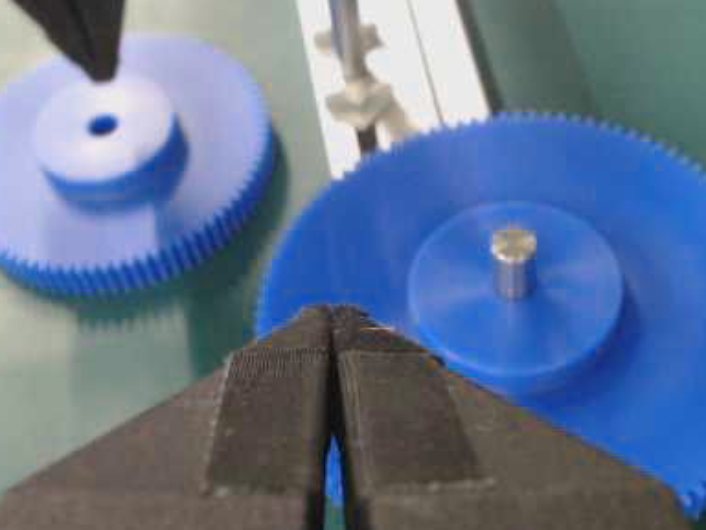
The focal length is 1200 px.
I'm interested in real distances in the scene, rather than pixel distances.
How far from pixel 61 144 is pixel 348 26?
11.0 cm

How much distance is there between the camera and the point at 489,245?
32.6cm

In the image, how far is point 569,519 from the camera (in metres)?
0.090

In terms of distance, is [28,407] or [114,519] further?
[28,407]

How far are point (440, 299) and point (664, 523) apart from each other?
25.0 cm

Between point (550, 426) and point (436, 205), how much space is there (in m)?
0.261

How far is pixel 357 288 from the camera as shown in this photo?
0.357 meters

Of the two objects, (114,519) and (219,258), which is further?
(219,258)

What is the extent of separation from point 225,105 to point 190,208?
0.158 ft

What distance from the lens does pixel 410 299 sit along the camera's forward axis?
1.120ft

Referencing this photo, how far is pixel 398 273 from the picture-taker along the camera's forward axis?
0.358 meters

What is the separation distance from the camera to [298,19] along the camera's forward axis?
492mm

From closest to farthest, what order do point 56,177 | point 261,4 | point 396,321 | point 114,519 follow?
point 114,519
point 396,321
point 56,177
point 261,4

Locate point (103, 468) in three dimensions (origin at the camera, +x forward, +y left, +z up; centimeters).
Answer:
(9.8, 2.1, -1.7)

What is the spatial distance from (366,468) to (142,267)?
0.317 metres

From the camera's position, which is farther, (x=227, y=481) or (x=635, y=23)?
(x=635, y=23)

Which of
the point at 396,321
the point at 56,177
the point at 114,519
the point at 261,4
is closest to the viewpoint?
the point at 114,519

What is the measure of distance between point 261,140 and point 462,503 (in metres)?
0.346

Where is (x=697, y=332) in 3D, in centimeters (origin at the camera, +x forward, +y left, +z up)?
(33.2, -9.5, -1.9)

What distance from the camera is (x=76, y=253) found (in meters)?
0.410

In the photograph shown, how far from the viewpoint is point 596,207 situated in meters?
0.362

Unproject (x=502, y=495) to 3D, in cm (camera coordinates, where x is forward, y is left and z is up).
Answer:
(9.4, -1.2, -1.8)

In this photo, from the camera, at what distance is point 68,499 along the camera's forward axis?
91 millimetres
